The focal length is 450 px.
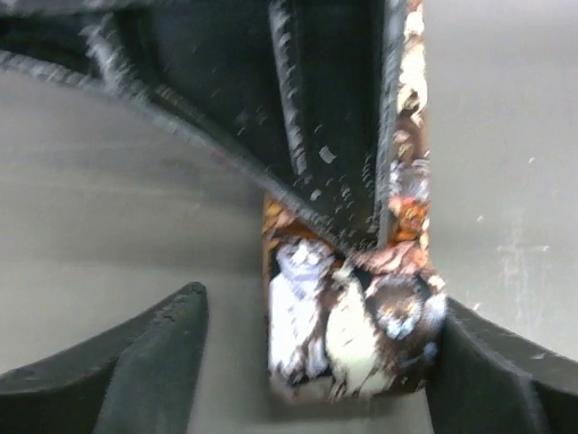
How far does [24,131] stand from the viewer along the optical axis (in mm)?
178

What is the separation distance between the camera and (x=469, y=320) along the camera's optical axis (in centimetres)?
10.3

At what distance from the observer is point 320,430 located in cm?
13.6

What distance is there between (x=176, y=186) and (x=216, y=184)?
0.01 meters

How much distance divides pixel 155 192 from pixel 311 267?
0.08m

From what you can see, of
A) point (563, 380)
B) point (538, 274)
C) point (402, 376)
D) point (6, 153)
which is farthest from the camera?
point (6, 153)

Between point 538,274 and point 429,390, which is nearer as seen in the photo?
point 429,390

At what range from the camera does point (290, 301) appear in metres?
0.11

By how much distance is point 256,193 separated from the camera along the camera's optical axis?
165 mm

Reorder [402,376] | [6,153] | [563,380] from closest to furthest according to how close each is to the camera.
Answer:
[563,380] → [402,376] → [6,153]

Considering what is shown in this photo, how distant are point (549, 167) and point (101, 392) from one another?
16.4 cm

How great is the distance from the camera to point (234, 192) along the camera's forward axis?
16.5cm

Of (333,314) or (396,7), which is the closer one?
(396,7)

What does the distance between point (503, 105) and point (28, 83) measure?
0.19 m

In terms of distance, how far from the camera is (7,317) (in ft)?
0.50

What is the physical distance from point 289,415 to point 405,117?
0.10 meters

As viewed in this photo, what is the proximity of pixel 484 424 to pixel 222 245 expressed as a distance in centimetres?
10.2

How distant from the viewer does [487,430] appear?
0.271 ft

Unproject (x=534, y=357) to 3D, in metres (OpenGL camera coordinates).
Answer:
(0.047, -0.027, -0.081)

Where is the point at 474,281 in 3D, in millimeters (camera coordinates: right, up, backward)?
(64, -22, -150)

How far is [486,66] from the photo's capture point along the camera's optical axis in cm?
18.0

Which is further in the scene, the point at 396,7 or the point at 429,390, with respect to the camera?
the point at 429,390

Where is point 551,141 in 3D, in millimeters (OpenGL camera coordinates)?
(101, 29, -167)
